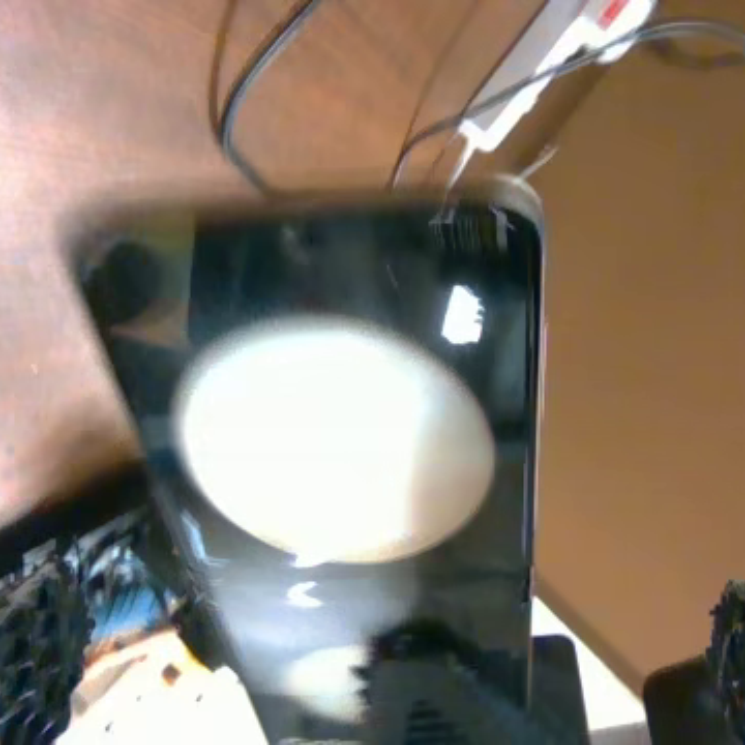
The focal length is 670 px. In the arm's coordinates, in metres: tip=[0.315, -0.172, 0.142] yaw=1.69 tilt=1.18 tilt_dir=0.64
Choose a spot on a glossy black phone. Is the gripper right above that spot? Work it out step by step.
Glossy black phone: at (352, 416)
Going straight down, the gripper lands at: (105, 346)
Gap right in the image ≈ 0.017 m
Gap up in the image ≈ -0.015 m
Image right, in the arm's axes = (cos(yaw), sin(yaw)) = (cos(1.69), sin(1.69)) = (-0.119, 0.993)
Image up, in the arm's axes = (-sin(yaw), cos(yaw)) = (-0.993, -0.119)
Move = gap right × image right + gap up × image up = 0.017 × (-0.119, 0.993) + (-0.015) × (-0.993, -0.119) = (0.013, 0.019) m
New position = tip + move = (0.315, -0.172) + (0.013, 0.019) = (0.328, -0.153) m
Length of the move = √(0.013² + 0.019²) = 0.023 m
Lined up (within 0.02 m)? 0.023 ≥ 0.02, so no
